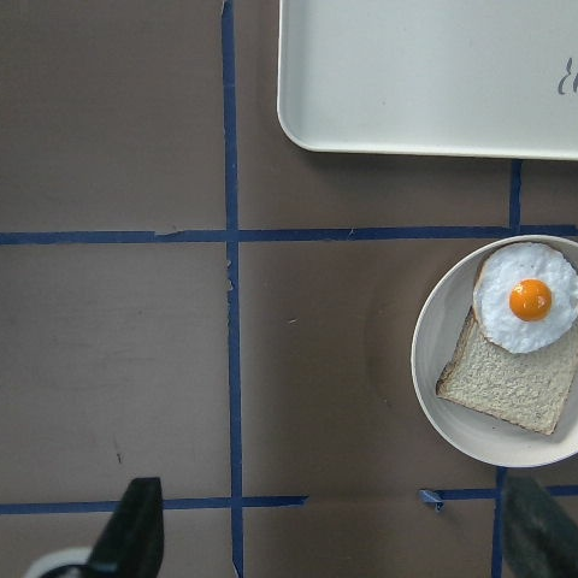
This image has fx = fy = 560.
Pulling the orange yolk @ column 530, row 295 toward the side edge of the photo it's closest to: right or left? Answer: right
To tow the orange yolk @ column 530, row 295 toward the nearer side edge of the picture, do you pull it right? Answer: yes
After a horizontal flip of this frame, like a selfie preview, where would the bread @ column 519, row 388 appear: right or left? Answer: left
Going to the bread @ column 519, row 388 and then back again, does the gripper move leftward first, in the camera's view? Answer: no
